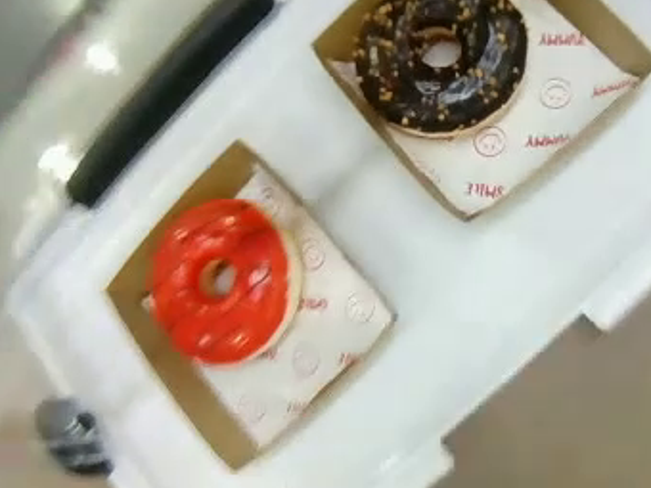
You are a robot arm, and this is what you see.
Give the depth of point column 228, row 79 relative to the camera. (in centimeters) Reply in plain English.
Measured from the camera, point column 228, row 79 is 42cm away.
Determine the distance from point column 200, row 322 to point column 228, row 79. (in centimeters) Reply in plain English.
The actual distance between point column 200, row 322 and point column 228, row 79 is close to 15cm.
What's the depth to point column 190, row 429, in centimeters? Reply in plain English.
The camera sees point column 190, row 429 at a depth of 41cm.
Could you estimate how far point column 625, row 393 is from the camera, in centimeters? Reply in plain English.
Point column 625, row 393 has a depth from the camera of 33cm.
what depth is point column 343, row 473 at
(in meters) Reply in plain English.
The distance between the lens and point column 343, row 473 is 0.37m.
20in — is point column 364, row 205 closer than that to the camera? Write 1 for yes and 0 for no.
1
